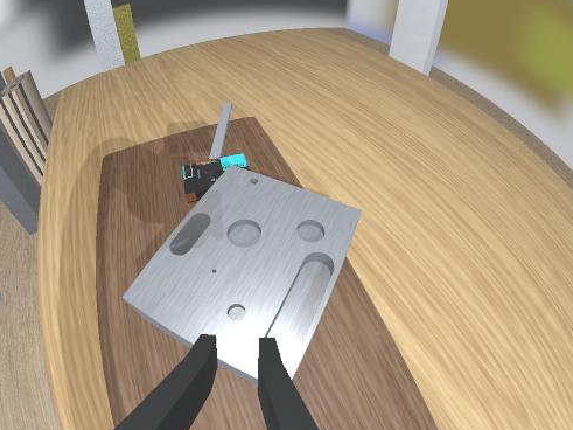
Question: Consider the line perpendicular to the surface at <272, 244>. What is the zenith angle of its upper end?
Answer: 0°

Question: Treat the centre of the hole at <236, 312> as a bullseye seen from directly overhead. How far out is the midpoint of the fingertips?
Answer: 59 millimeters

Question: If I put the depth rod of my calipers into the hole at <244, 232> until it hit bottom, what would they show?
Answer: 9 millimeters

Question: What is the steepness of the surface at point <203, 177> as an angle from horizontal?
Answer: 0°

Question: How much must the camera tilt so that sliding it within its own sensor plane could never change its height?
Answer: 40°

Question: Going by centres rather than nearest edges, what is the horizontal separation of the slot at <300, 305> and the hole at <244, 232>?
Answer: 92 millimeters

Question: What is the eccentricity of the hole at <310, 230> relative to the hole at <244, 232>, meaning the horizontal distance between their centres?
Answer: 66 millimeters

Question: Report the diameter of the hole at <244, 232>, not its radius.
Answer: 34 millimeters

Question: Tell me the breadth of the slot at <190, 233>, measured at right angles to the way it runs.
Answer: 23 millimeters

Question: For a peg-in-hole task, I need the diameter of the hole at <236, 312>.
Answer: 16 millimeters

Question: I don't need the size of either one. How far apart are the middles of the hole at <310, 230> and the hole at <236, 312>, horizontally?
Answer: 110 millimeters

